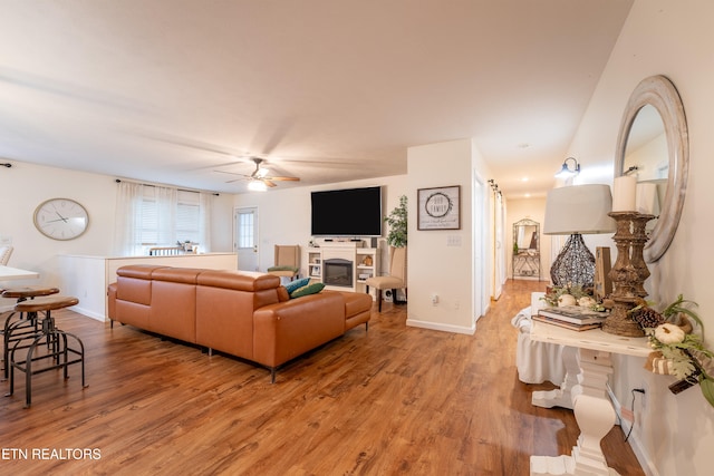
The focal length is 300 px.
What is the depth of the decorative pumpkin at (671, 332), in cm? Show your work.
Opposite edges: (654, 334), (685, 334)
Physical span ≈ 11.2 cm
Span in the image = 685 - 654 = 31 px
Depth = focal length · physical span / span in the image = 300 · 11.2 / 31 = 108.4 cm
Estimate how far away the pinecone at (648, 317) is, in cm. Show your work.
Opposite edges: (633, 317), (663, 317)
Physical span ≈ 12.7 cm
Span in the image = 663 - 633 = 30 px
Depth = focal length · physical span / span in the image = 300 · 12.7 / 30 = 127.0 cm
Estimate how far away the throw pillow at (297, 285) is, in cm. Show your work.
Opposite edges: (286, 291), (310, 278)
Physical span ≈ 27.0 cm
Span in the image = √((310 - 286)² + (291 - 278)²) = 27 px
Depth = focal length · physical span / span in the image = 300 · 27.0 / 27 = 300.0 cm
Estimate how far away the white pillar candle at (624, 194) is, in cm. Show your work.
Opposite edges: (624, 175), (624, 212)
Physical span ≈ 16.6 cm
Span in the image = 212 - 175 = 37 px
Depth = focal length · physical span / span in the image = 300 · 16.6 / 37 = 134.6 cm
